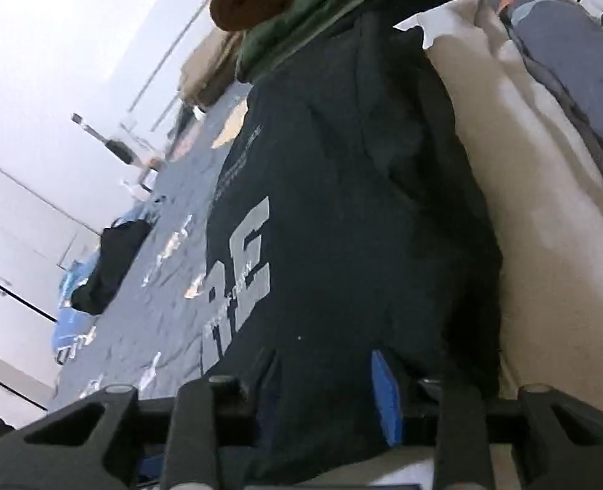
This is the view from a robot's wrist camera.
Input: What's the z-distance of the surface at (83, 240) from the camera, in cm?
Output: 300.6 centimetres
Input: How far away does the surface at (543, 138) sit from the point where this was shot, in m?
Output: 0.199 metres
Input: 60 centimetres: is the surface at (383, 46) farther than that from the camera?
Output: no
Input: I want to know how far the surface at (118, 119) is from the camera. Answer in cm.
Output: 240.2 centimetres
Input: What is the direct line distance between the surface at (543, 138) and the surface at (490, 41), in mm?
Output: 155 millimetres
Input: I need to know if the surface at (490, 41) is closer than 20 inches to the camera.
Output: yes
